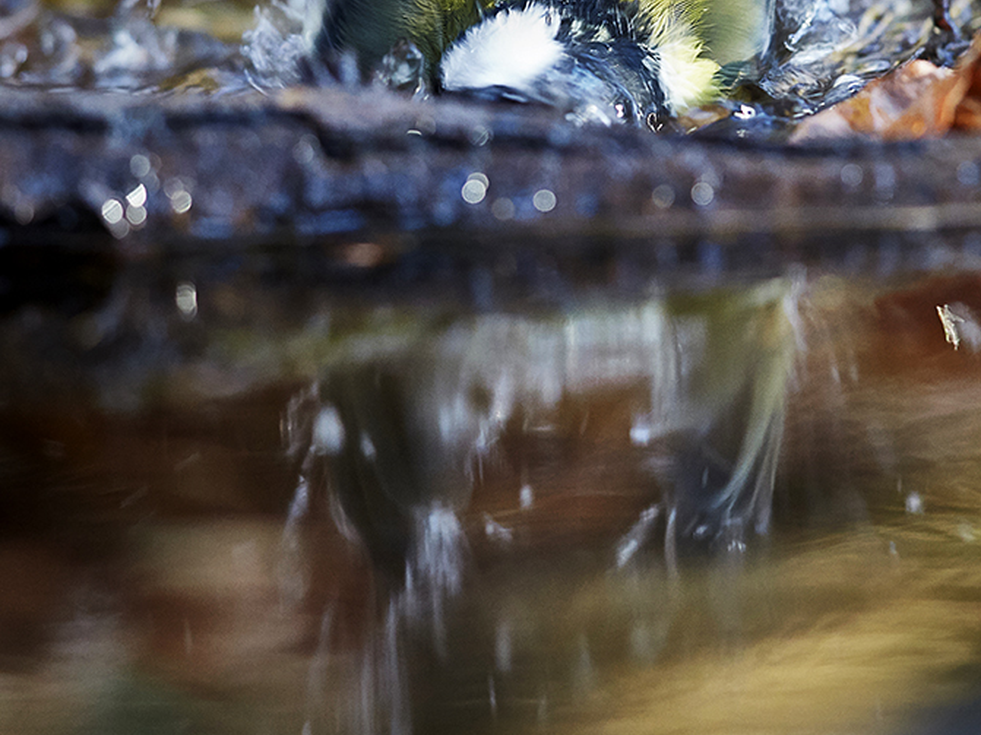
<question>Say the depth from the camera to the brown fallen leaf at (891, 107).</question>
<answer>~31.8 cm</answer>
